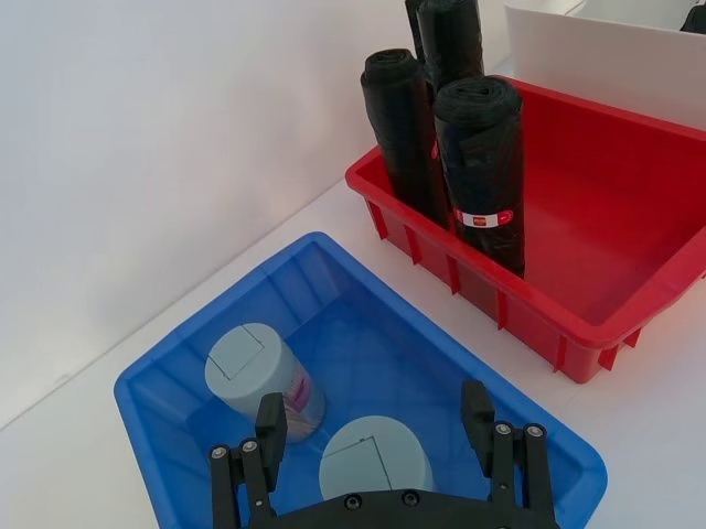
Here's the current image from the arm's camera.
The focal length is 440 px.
How much is the distance from the spot at pixel (577, 206) to the spot at pixel (482, 451), in millimeters? Reply in plain English.

It comes to 271 millimeters.

Tell me the distance from the viewpoint to the spot at pixel (253, 367). [millimeters] Reply in plain English.

It's about 233 millimeters away.

In three-dimensional space, how far apart are the spot at pixel (57, 345) and the spot at pixel (611, 509), in millimeters? Reply in plain English.

approx 409 millimeters

